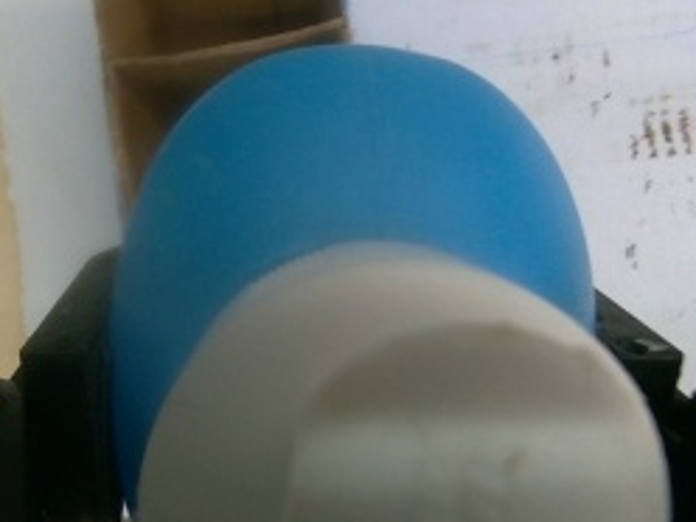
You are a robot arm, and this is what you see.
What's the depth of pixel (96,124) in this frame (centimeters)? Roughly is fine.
39 centimeters
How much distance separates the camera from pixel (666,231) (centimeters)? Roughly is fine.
43 centimeters
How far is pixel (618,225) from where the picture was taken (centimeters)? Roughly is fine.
43 centimeters
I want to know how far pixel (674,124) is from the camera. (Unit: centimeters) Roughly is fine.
42 centimeters
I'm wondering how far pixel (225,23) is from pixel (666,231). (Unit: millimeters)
320 millimeters
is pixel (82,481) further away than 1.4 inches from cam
yep
